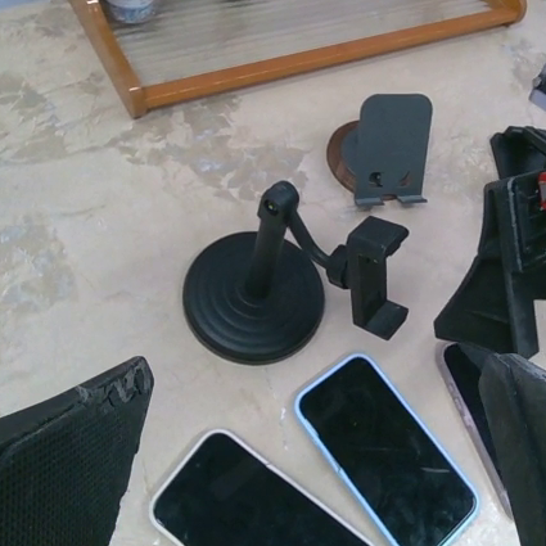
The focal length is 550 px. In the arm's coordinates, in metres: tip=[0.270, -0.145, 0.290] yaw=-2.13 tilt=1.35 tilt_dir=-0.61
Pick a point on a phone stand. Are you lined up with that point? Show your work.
Phone stand: pixel (251, 292)
Where the gripper would land if lowered straight down: (249, 498)
Offset right in the image ≈ -0.015 m
Offset up in the image ≈ 0.146 m
Image right, in the arm's axes = (cos(yaw), sin(yaw)) = (cos(-2.13), sin(-2.13)) = (-0.531, -0.848)
Image up, in the arm's axes = (-sin(yaw), cos(yaw)) = (0.848, -0.531)
Move = offset right × image right + offset up × image up = -0.015 × (-0.531, -0.848) + 0.146 × (0.848, -0.531) = (0.132, -0.065) m
Target = tip + move = (0.270, -0.145) + (0.132, -0.065) = (0.402, -0.210) m
Length of the move = √(0.132² + (-0.065)²) = 0.147 m
Lined up (within 0.02 m)? 0.147 ≥ 0.02, so no
